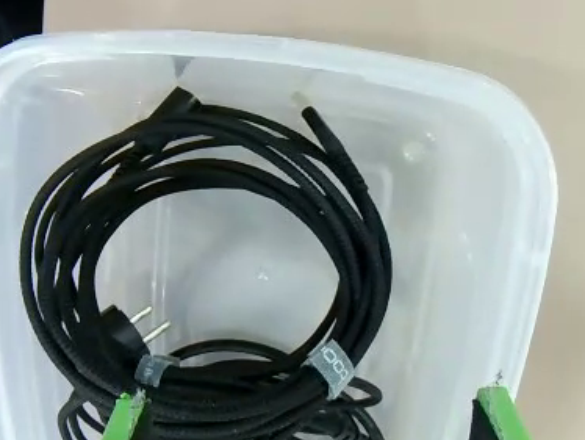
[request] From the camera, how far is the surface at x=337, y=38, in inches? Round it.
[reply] 10in
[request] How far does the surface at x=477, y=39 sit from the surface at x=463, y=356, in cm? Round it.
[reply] 17cm
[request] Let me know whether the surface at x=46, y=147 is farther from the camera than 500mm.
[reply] no
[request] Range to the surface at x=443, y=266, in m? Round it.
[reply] 0.29m
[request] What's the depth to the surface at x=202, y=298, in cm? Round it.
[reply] 30cm
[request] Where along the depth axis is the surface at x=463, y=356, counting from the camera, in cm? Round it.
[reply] 30cm
